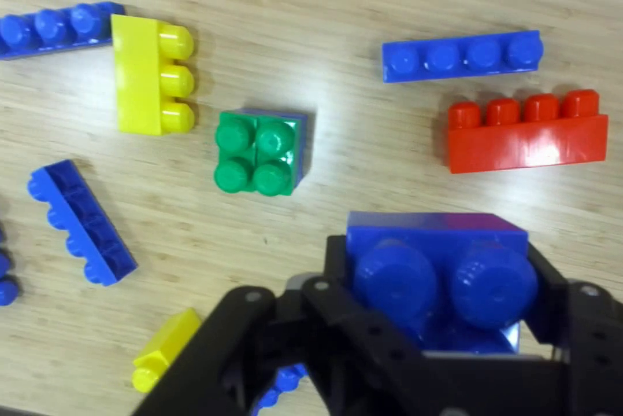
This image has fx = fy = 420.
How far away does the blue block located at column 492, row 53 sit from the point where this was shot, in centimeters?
33 centimeters
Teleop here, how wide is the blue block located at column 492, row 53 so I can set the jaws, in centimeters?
3 centimeters
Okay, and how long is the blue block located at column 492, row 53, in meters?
0.13 meters
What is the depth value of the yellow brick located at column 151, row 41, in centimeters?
35 centimeters
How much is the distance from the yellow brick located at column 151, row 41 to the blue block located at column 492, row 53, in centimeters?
28 centimeters
